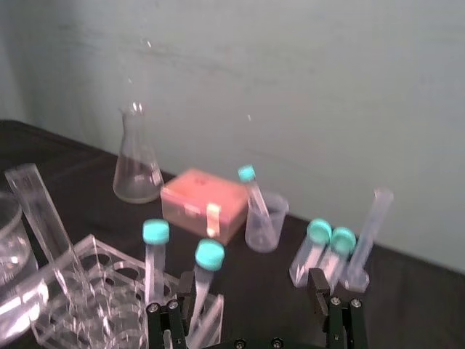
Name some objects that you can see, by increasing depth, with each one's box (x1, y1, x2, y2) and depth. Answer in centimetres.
clear plastic cup: [245, 192, 289, 253], 39.8 cm
pink plastic box: [161, 169, 248, 244], 40.3 cm
glass Erlenmeyer flask: [113, 103, 163, 204], 46.9 cm

